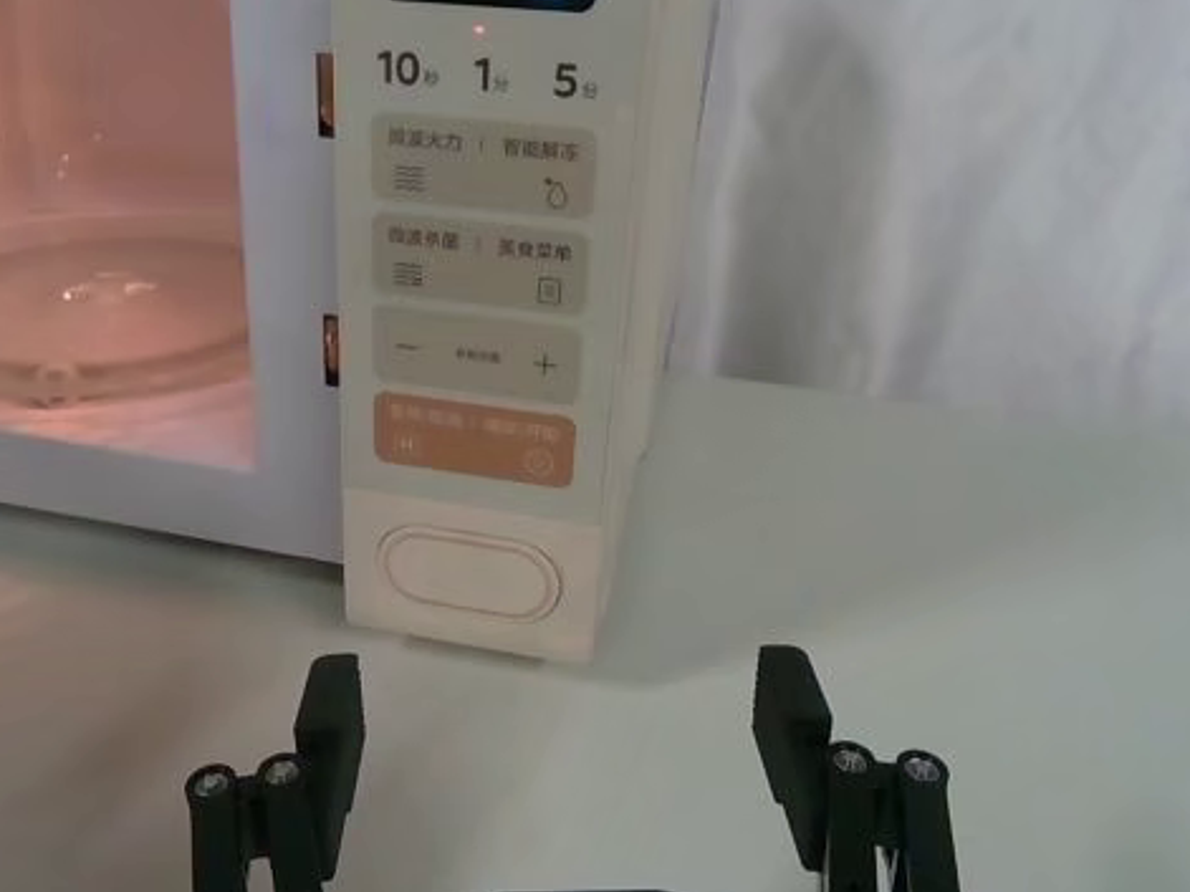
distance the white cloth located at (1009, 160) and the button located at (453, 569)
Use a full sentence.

A string stretched from the white cloth located at (1009, 160) to the button located at (453, 569) would measure 16.8 in.

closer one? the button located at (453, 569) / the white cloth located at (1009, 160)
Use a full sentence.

In this photo, of the button located at (453, 569) and the white cloth located at (1009, 160), the one closer to the camera is the button.

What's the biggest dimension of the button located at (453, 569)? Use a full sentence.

The span of the button located at (453, 569) along its longest direction is 2.2 in.

